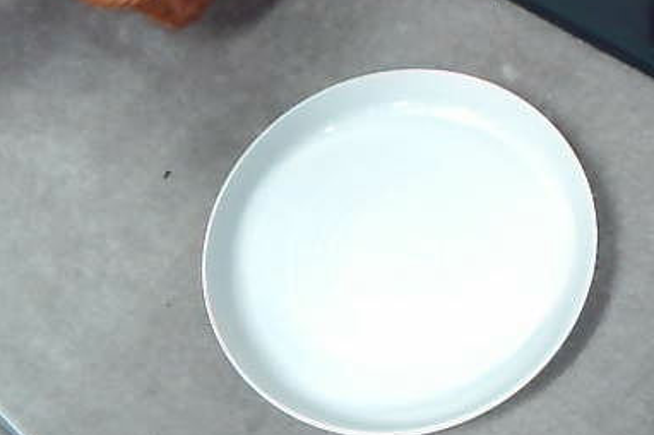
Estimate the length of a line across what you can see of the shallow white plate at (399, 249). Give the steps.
Physical size ≈ 18.4 cm
Edges: (204, 253), (594, 253)
Size in pixels = 594 − 204 = 390 px
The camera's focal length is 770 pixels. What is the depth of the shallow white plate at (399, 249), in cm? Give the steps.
Depth = focal length × physical size ÷ size in pixels = 770 × 18.4 ÷ 390 = 36.3 cm
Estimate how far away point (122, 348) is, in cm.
39.8
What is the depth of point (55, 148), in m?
0.449
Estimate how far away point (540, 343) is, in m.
0.337
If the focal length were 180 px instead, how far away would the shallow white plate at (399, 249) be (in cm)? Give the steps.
Depth = focal length × physical size ÷ size in pixels = 180 × 18.4 ÷ 390 = 8.5 cm
